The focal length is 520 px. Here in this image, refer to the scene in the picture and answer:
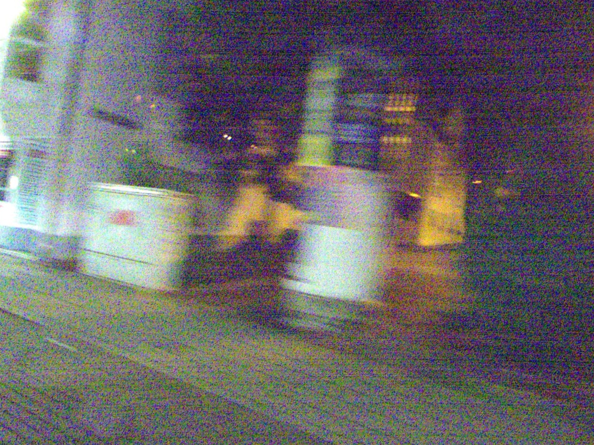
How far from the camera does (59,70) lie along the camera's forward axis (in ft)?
36.1

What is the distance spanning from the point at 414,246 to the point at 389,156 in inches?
748

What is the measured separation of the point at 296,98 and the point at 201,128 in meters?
3.92

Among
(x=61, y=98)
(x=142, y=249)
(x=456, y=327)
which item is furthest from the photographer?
(x=61, y=98)

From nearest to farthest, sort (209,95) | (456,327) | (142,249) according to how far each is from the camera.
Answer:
(456,327), (142,249), (209,95)

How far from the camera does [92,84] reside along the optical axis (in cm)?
1053

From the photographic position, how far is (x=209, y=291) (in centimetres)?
924

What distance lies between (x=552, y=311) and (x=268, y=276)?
7.01 m

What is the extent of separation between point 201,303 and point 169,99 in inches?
225

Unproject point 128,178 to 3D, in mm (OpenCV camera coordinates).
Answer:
(-3049, -769, 9916)

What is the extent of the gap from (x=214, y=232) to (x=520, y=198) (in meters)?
9.31

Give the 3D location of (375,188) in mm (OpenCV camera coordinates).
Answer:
(1181, -487, 7608)

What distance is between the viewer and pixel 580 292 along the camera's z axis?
15.0ft

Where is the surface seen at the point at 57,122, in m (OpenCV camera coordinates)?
(-4.66, -1.88, 10.81)

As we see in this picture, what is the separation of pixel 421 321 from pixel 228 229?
725 centimetres

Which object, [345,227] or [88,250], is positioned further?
[88,250]

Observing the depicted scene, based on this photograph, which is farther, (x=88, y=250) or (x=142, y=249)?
(x=88, y=250)

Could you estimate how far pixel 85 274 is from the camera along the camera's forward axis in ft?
32.3

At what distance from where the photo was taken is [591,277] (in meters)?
4.59

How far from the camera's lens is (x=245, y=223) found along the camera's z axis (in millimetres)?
14785

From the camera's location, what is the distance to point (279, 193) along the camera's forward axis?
13884 millimetres

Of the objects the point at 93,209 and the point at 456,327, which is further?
the point at 93,209

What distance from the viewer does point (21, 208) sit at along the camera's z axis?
11.8 meters
